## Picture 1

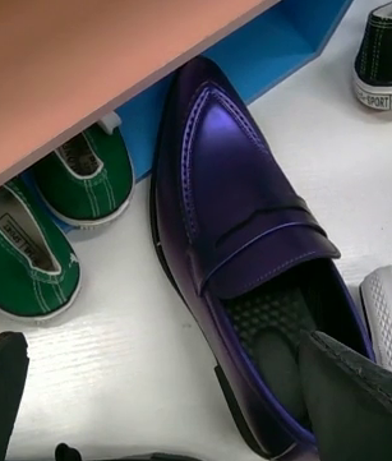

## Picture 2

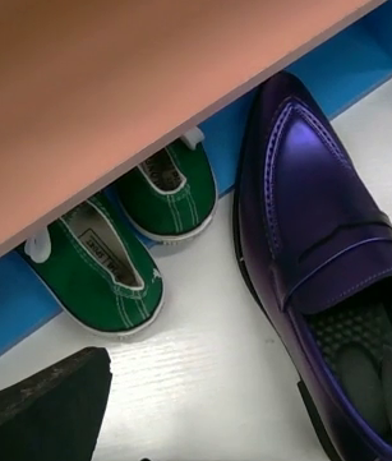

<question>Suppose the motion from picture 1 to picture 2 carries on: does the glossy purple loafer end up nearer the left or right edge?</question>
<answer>right</answer>
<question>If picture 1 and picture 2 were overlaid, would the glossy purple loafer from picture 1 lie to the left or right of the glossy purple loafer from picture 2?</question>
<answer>left</answer>
